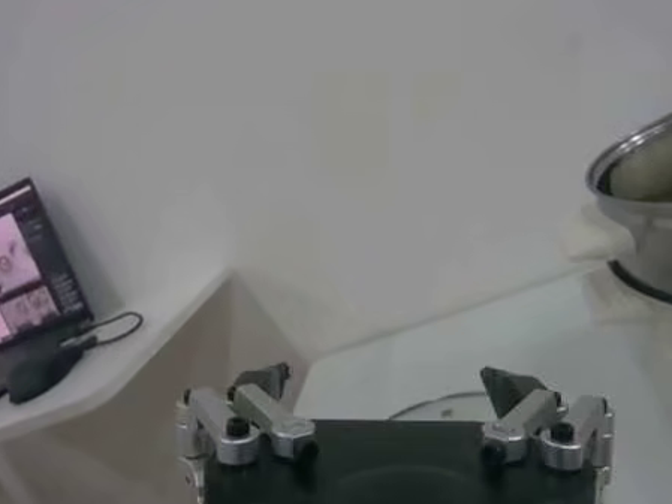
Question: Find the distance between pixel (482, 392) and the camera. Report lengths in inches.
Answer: The depth is 22.1 inches.

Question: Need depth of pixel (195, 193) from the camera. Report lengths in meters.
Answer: Roughly 0.808 meters.

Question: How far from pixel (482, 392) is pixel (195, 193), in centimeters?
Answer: Roughly 53.2 centimeters.

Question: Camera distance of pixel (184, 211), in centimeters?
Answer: Close to 82.2 centimeters.

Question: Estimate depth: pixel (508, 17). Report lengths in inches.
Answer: Roughly 24.9 inches.

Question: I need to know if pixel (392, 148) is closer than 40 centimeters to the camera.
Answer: No

